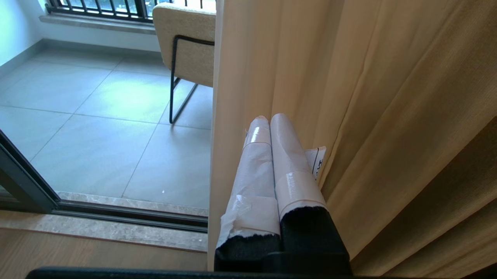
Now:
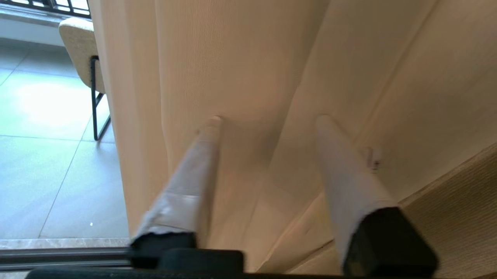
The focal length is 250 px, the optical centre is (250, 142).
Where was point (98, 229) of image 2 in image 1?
[168, 196]
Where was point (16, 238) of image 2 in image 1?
[105, 195]
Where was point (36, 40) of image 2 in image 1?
[129, 46]
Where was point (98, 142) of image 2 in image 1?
[172, 124]
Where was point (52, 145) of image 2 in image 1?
[136, 126]
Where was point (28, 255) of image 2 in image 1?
[113, 209]
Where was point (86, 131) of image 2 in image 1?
[163, 115]
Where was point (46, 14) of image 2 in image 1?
[139, 24]
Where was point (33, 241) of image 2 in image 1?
[117, 199]
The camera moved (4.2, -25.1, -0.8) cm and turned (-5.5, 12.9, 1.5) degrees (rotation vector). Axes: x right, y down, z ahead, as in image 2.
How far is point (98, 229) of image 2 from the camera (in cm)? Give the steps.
In image 1: (168, 196)
Lens distortion: small
Without the rotation = (168, 196) rotated by (5.5, -12.9, -1.5) degrees = (103, 179)
Parallax in y = 179 − 229 = -50 px
Pixels from centre = 179 − 142 = 37 px
Depth = (focal length × move down − pixels from centre × move ahead) ÷ parallax = (250 × (-25.1) − 37 × (-0.8)) ÷ (-50) = (-6275 − (-29.6)) ÷ (-50) = -6245.4 ÷ (-50) = 124.9 cm
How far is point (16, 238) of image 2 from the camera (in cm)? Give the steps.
In image 1: (105, 195)
Lens distortion: small
Without the rotation = (105, 195) rotated by (5.5, -12.9, -1.5) degrees = (22, 183)
Parallax in y = 183 − 238 = -55 px
Pixels from centre = 183 − 142 = 41 px
Depth = (focal length × move down − pixels from centre × move ahead) ÷ parallax = (250 × (-25.1) − 41 × (-0.8)) ÷ (-55) = (-6275 − (-32.8)) ÷ (-55) = -6242.2 ÷ (-55) = 113.5 cm
